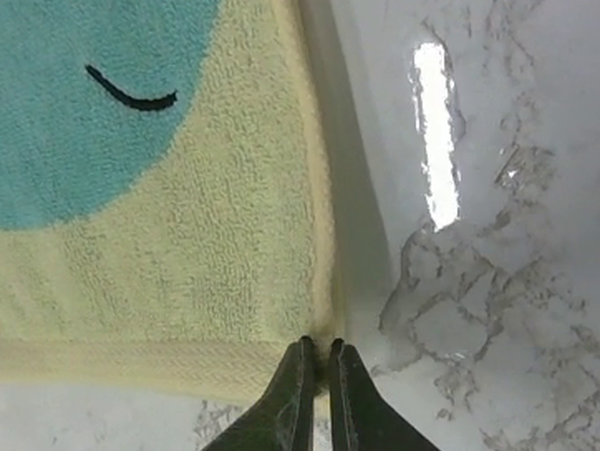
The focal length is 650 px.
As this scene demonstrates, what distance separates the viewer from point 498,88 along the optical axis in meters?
0.126

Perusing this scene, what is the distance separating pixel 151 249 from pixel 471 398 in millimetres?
98

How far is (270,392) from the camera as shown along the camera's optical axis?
0.362ft

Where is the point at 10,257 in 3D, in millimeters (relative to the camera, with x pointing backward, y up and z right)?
(-224, -11, -98)

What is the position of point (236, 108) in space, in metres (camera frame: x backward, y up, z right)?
(-0.158, 0.028, -0.015)

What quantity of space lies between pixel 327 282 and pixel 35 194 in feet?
0.342

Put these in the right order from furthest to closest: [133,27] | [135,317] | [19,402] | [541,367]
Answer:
[19,402], [135,317], [133,27], [541,367]

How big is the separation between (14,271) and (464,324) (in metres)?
0.158

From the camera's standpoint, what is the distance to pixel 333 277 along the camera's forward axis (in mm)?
157

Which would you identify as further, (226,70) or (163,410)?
(163,410)

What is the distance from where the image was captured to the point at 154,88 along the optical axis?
6.62 inches

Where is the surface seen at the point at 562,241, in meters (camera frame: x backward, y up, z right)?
(-0.127, -0.003, 0.053)

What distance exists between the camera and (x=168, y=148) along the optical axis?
6.80 inches

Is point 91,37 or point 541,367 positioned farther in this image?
point 91,37

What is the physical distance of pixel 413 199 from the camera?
0.142 m

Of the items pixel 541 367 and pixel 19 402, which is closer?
pixel 541 367

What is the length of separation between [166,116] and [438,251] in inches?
3.05

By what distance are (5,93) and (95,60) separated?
0.134 ft

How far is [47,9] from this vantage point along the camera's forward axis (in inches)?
7.02

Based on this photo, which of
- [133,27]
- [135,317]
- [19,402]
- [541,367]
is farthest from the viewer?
[19,402]

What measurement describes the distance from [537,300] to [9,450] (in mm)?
240

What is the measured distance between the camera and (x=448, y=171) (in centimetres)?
13.6

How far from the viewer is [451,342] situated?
148 millimetres
